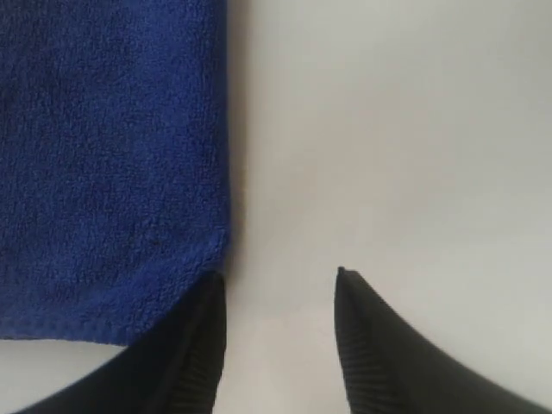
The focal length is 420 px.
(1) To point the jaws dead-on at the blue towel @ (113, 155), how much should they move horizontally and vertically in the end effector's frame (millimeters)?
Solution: left 63 millimeters, up 26 millimeters
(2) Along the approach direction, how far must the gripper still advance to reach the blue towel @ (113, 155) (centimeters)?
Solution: 5.6 centimeters
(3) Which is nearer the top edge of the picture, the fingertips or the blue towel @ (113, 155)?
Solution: the blue towel @ (113, 155)
